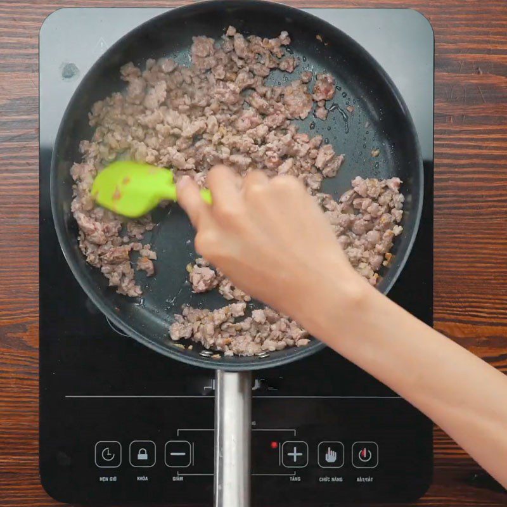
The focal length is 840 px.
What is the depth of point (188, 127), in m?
0.59
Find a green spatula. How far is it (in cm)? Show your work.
Pixel: (135, 188)
Endpoints: (92, 187), (209, 191)
Apparent size = sqrt((209 - 92)**2 + (191 - 187)**2) = 117 px
Physical size ~ 8.0 cm
Distance = focal length * physical size / apparent size = 840 * 8.0 / 117 = 57.4 cm
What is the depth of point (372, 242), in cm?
58.8
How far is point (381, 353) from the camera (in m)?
0.42
